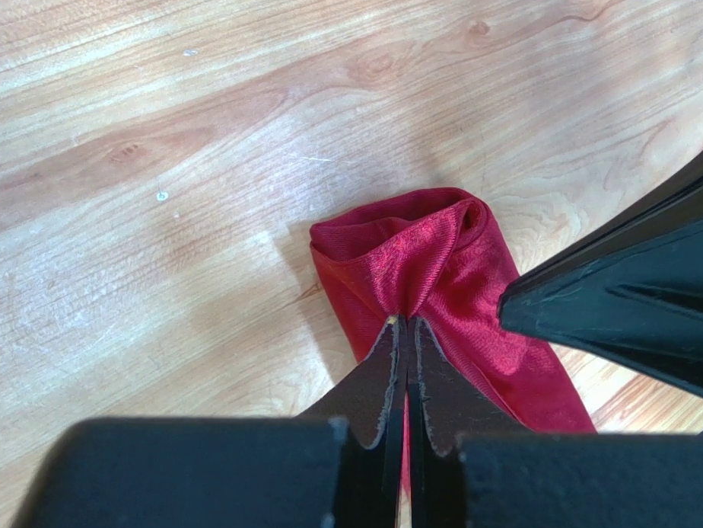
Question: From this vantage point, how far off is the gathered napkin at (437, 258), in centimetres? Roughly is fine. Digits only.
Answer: 15

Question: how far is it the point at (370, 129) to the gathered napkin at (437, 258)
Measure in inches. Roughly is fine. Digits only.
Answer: 2

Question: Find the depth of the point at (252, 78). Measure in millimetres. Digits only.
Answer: 166

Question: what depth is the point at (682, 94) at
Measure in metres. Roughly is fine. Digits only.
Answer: 0.23

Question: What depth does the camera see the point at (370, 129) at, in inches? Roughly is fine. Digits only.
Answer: 7

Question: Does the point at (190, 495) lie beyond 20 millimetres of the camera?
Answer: Yes.

